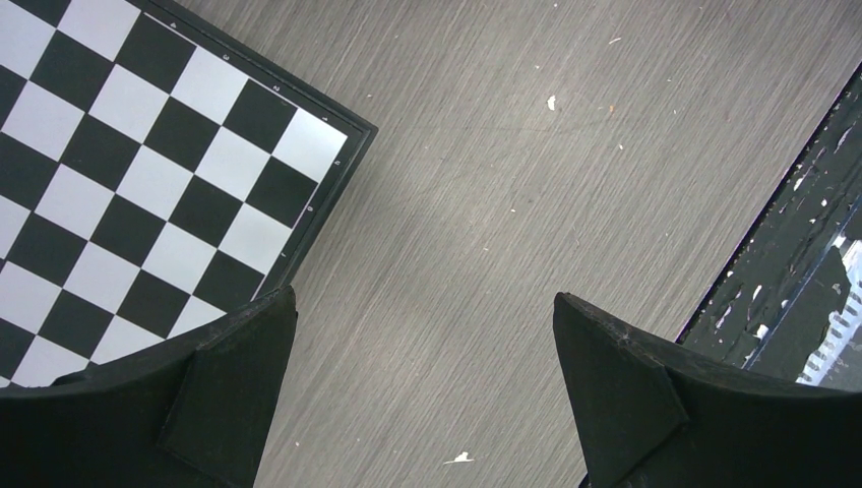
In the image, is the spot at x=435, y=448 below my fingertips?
Yes.
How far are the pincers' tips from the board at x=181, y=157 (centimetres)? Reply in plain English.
Something like 21.6 cm.
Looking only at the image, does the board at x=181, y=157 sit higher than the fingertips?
Yes.
